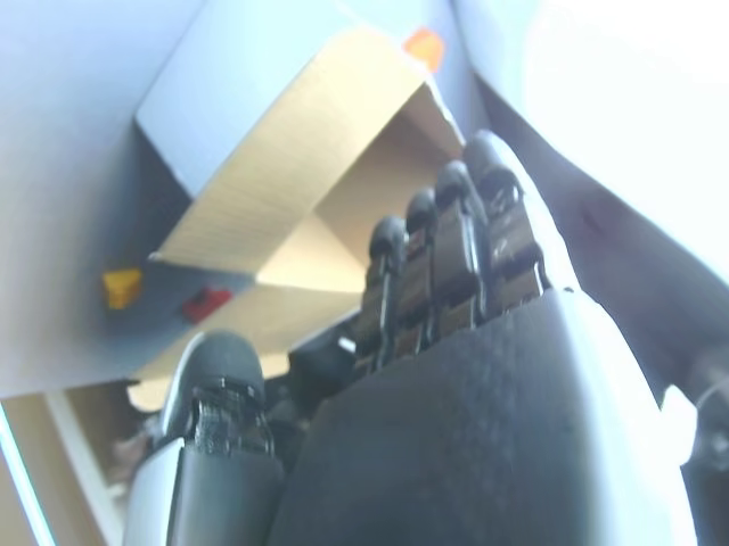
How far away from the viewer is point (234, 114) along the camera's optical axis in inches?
8.76

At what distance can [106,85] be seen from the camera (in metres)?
0.240

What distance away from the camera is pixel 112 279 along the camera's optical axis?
0.358 m

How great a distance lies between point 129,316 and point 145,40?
30.2 cm

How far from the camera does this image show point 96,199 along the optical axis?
0.962 feet

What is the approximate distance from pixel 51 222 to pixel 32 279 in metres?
0.065

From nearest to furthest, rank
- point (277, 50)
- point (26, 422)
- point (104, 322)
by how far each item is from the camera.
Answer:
1. point (277, 50)
2. point (104, 322)
3. point (26, 422)

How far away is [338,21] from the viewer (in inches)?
7.78

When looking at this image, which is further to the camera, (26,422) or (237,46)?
(26,422)

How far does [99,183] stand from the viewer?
0.286 m

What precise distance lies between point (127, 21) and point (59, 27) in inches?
1.39

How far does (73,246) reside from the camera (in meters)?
0.312

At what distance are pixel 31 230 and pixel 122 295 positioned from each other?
9.8 cm

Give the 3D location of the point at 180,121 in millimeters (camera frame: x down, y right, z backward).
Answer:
(-110, -135, -242)

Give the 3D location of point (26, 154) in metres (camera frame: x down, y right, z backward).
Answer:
(-0.089, -0.237, -0.238)

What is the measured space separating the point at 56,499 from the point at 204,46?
66.8 cm

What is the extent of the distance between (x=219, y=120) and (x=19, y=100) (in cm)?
11.7

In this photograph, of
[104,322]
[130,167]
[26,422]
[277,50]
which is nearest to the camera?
[277,50]

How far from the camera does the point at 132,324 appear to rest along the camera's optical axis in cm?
43.7

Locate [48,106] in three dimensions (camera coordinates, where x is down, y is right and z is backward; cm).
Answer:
(-11.5, -21.2, -22.7)

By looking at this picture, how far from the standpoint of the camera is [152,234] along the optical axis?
0.357 metres

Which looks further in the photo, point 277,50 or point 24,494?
point 24,494

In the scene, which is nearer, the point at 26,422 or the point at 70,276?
the point at 70,276
